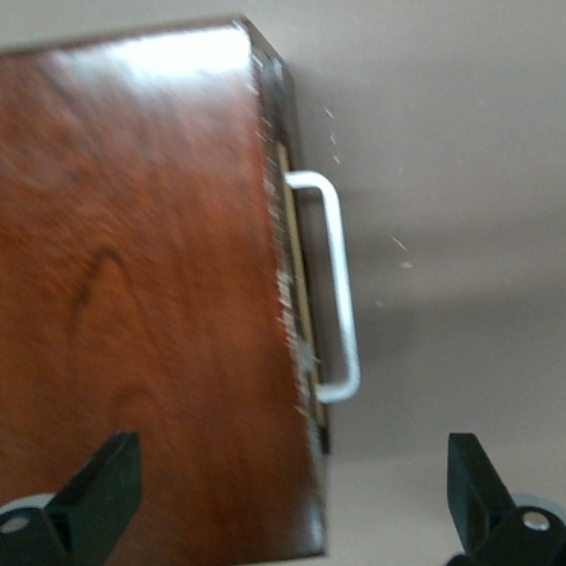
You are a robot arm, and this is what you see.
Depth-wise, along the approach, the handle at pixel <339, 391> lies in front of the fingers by 0.22 meters.
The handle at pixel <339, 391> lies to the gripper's right.
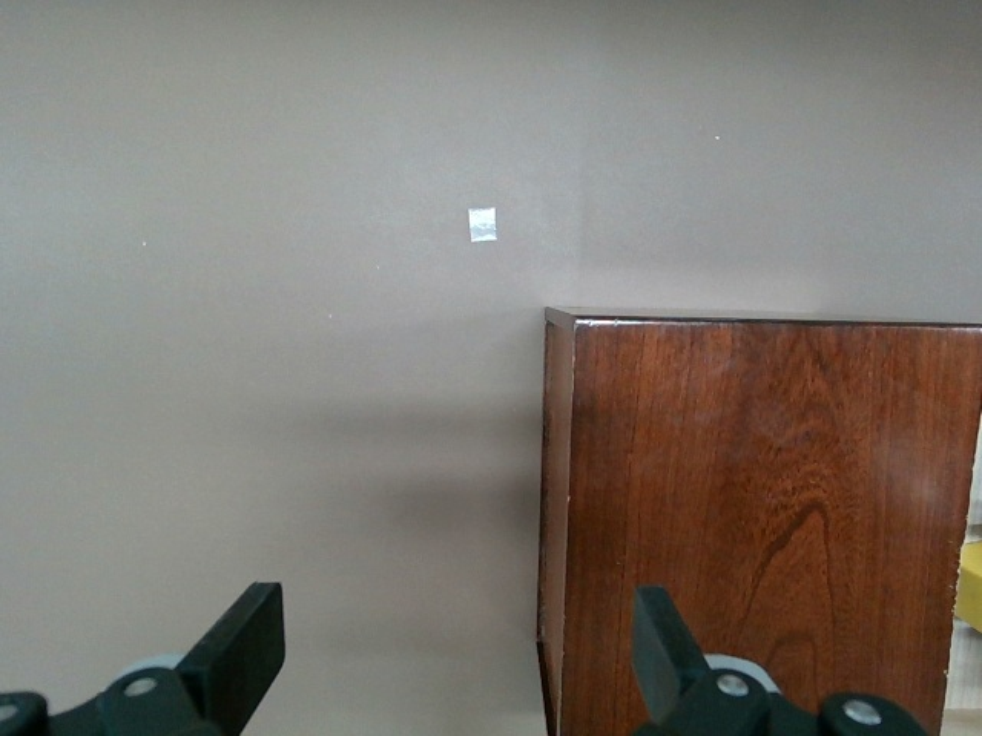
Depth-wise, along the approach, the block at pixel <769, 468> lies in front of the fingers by 0.20 meters.
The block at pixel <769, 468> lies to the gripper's right.
